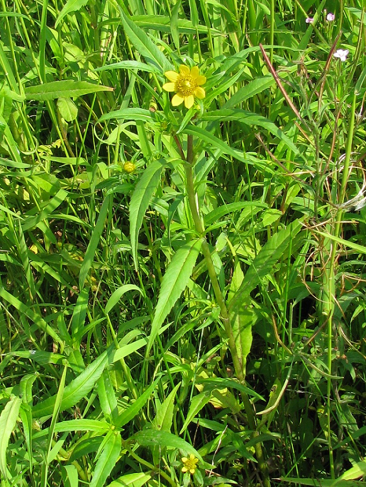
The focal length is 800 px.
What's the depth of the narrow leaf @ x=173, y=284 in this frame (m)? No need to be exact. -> roughly 0.65 m
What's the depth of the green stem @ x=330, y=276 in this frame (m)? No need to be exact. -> roughly 0.67 m
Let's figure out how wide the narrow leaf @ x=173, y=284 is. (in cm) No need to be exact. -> roughly 2 cm
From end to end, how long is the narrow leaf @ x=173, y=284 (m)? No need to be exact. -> roughly 0.10 m
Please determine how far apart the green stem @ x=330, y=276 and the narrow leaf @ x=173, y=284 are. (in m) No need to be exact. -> roughly 0.14 m
